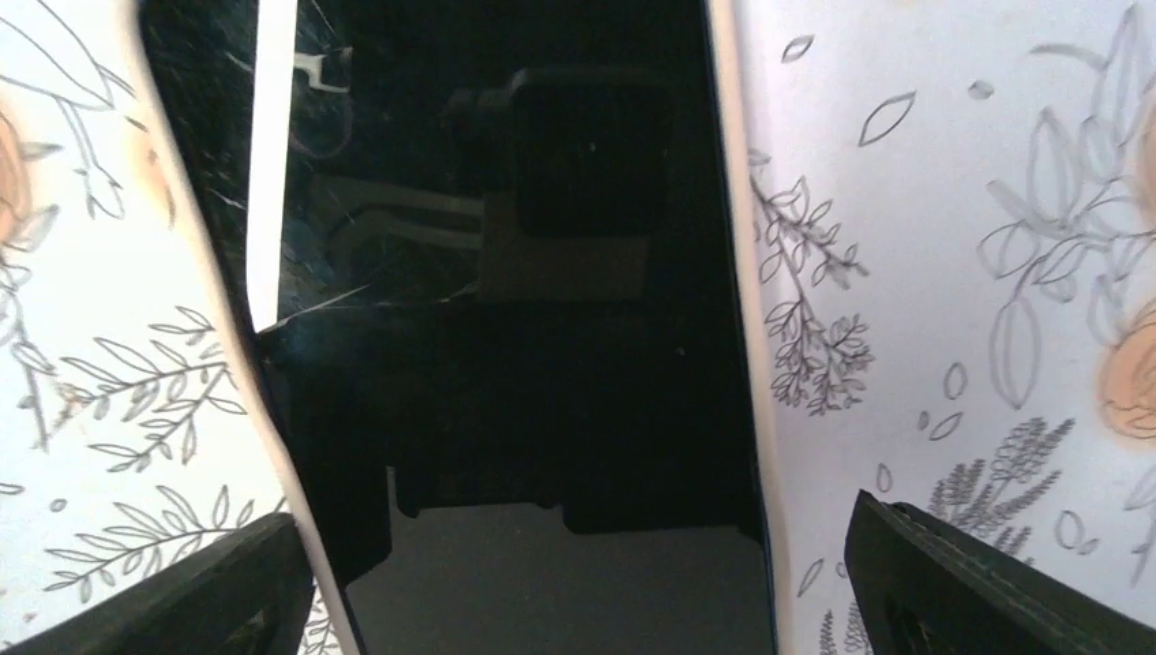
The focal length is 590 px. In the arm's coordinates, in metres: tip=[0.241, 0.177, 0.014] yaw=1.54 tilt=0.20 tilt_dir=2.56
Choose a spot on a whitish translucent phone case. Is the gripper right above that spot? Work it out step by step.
Whitish translucent phone case: at (743, 299)
Spot straight below the gripper: (587, 512)
Error right in the picture: about 0.026 m
Error up in the picture: about 0.037 m
Picture right, in the arm's axes = (cos(yaw), sin(yaw)) = (cos(1.54), sin(1.54)) = (0.031, 1.000)
Picture up, in the arm's axes = (-sin(yaw), cos(yaw)) = (-1.000, 0.031)
Move = error right * picture right + error up * picture up = 0.026 * (0.031, 1.000) + 0.037 * (-1.000, 0.031) = (-0.036, 0.027) m
Goal = tip + move = (0.241, 0.177) + (-0.036, 0.027) = (0.205, 0.204) m
Length of the move = sqrt((-0.036)^2 + 0.027^2) = 0.045 m
Lined up (within 0.02 m)? 0.045 >= 0.02, so no
